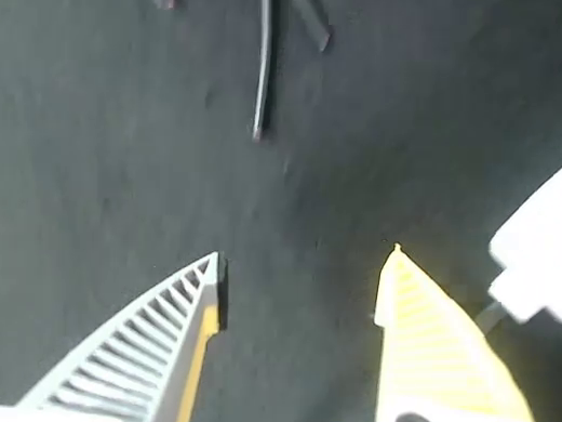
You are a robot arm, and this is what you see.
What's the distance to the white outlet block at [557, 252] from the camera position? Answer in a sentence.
Its depth is about 12.2 centimetres.
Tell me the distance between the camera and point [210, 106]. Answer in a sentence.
The camera is 15.6 centimetres from point [210, 106].
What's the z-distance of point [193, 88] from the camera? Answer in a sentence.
It's 15.7 centimetres away.
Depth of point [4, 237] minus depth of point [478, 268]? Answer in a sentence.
My estimate is 3.5 centimetres.
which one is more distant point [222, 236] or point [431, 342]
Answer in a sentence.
That would be point [222, 236].
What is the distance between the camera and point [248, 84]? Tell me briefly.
Estimated at 15.3 centimetres.
